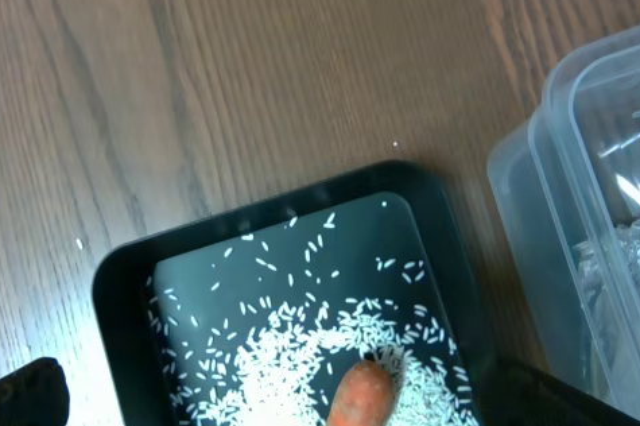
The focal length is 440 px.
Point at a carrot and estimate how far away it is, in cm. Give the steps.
Pixel: (363, 401)
Edges: (330, 410), (383, 425)
Span in pixels = √((383 − 330)² + (425 − 410)²) = 55 px
Actual span ≈ 2.8 cm
Depth = focal length × actual span / span in pixels = 440 × 2.8 / 55 = 22.4 cm
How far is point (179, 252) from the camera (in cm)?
25.9
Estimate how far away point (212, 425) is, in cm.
25.3
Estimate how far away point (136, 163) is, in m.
0.272
